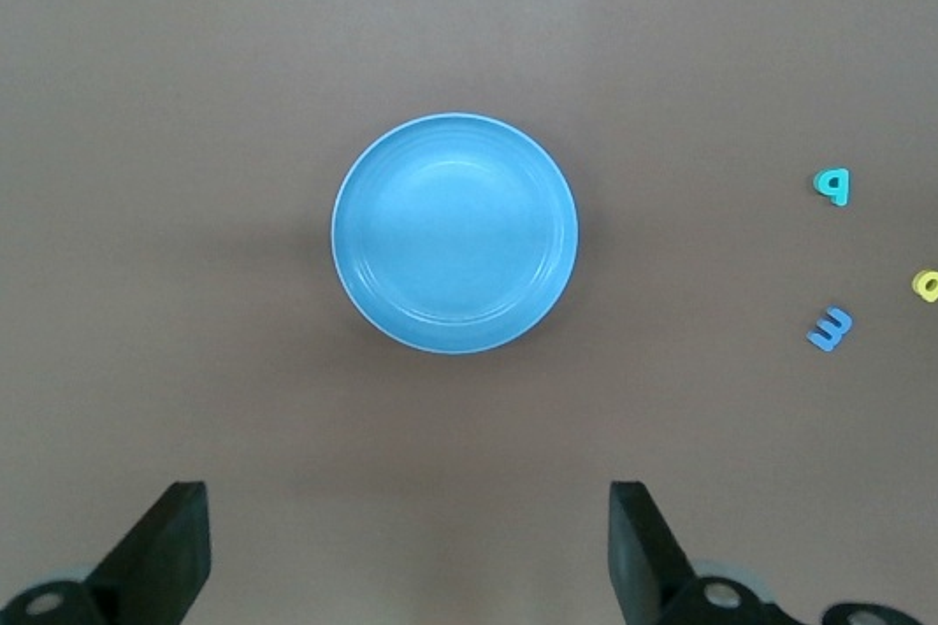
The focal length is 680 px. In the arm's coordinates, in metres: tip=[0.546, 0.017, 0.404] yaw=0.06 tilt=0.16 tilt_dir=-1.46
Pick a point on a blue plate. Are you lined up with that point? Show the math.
Blue plate: at (454, 223)
Going straight down, the gripper lands at: (436, 195)
Gap right in the picture ≈ 0.015 m
Gap up in the picture ≈ -0.024 m
Picture right, in the arm's axes = (cos(yaw), sin(yaw)) = (cos(0.06), sin(0.06)) = (0.998, 0.060)
Picture up, in the arm's axes = (-sin(yaw), cos(yaw)) = (-0.060, 0.998)
Move = gap right × picture right + gap up × picture up = 0.015 × (0.998, 0.060) + (-0.024) × (-0.060, 0.998) = (0.016, -0.023) m
New position = tip + move = (0.546, 0.017) + (0.016, -0.023) = (0.562, -0.006) m
Length of the move = √(0.016² + (-0.023)²) = 0.028 m
Lined up (within 0.02 m)? 0.028 ≥ 0.02, so no
